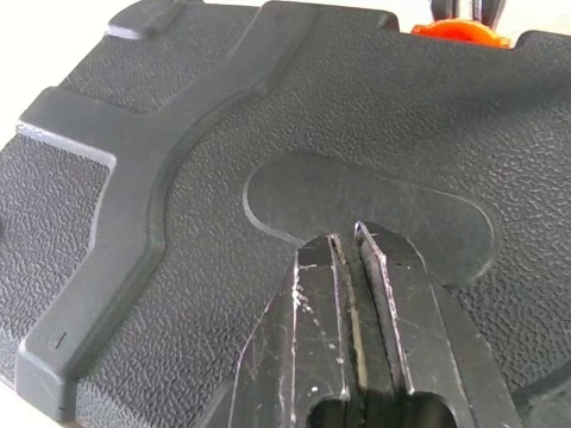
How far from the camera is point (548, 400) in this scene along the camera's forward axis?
8.8 cm

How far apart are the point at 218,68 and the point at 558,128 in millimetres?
103

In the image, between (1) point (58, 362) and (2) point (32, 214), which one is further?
(2) point (32, 214)

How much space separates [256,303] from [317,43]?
3.52 inches

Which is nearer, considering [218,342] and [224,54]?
[218,342]

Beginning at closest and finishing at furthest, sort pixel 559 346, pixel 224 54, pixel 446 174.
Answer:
pixel 559 346, pixel 446 174, pixel 224 54

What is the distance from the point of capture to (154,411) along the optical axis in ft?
0.342

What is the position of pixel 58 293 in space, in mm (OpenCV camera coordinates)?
(-59, 21, 123)

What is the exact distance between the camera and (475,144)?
12.3 centimetres

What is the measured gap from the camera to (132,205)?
5.22 inches

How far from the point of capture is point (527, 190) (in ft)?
0.371

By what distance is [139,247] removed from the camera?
12.4 cm

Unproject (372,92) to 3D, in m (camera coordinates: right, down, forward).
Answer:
(0.026, -0.036, 0.139)

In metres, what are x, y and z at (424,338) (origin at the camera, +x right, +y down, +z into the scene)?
(0.018, 0.016, 0.061)

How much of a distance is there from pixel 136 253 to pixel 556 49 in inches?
5.15

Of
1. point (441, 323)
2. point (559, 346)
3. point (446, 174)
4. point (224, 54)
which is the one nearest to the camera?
point (441, 323)

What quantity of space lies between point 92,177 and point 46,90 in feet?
0.153

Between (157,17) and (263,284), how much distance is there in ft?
0.367

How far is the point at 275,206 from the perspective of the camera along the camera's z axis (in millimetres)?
125

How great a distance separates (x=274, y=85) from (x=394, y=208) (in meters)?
0.059

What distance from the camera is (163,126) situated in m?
0.146

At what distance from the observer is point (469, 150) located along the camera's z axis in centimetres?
12.3

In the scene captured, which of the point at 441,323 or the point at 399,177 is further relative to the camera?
the point at 399,177
